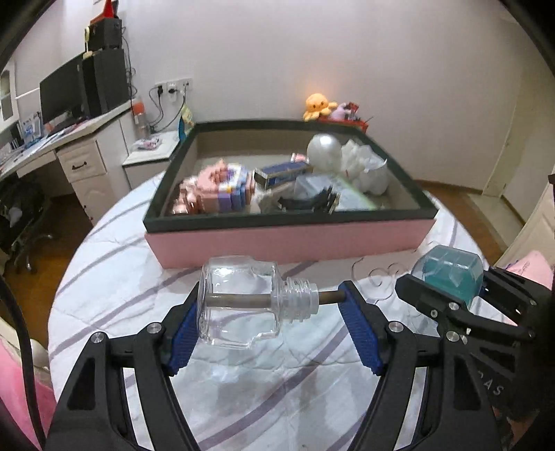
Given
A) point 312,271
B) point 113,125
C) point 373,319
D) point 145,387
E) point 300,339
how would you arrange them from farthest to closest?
point 113,125, point 312,271, point 300,339, point 373,319, point 145,387

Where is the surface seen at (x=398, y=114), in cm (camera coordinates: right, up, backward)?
(91.0, 82.7, -118.6)

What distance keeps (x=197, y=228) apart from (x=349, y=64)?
1.374 metres

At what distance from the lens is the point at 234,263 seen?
109mm

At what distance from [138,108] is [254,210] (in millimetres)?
1224

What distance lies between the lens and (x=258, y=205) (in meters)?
0.189

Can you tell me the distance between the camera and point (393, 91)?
1.063 m

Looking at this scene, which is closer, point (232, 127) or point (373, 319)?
point (373, 319)

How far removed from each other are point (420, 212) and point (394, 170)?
3.59 inches

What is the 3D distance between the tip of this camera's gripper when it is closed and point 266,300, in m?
0.039

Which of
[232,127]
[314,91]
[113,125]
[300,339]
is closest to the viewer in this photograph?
[300,339]

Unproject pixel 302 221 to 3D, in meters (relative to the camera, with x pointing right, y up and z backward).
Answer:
(0.022, 0.005, -0.155)

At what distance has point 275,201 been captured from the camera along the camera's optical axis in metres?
0.216

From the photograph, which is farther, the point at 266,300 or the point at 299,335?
the point at 299,335

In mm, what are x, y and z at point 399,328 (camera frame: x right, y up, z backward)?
(51, -40, -68)

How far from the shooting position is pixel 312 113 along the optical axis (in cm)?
103.5

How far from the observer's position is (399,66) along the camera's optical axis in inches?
36.27

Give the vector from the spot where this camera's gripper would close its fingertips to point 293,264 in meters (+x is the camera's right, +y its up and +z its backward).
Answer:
(0.018, 0.004, -0.054)

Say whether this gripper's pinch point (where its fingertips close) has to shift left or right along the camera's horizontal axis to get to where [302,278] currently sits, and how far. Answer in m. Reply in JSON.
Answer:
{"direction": "right", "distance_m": 0.025}

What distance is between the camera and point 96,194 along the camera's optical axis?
79.9 cm

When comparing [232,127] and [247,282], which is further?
[232,127]

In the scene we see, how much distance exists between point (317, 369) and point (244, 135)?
318mm

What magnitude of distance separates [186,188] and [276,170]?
3.69 inches

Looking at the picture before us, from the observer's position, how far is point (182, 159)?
230 millimetres

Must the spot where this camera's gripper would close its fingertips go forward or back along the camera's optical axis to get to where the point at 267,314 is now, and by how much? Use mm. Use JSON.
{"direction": "back", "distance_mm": 40}

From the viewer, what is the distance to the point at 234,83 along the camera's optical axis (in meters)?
0.999

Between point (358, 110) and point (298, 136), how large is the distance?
1181 mm
